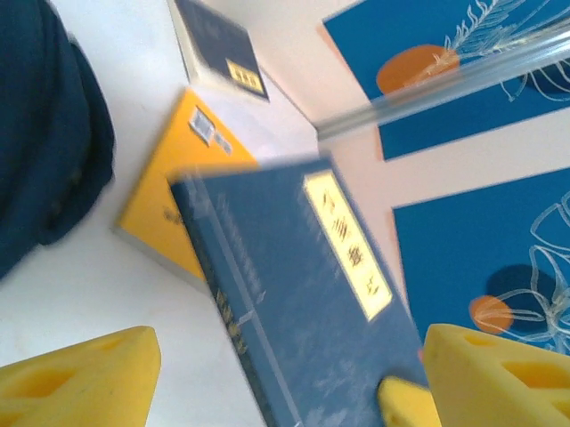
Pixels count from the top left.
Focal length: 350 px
In this picture, the yellow book at pixel column 160, row 196 is left of the gripper or right? Left
The yellow book at pixel column 160, row 196: how far in front of the fingers, along the direction the hand points? 246 mm
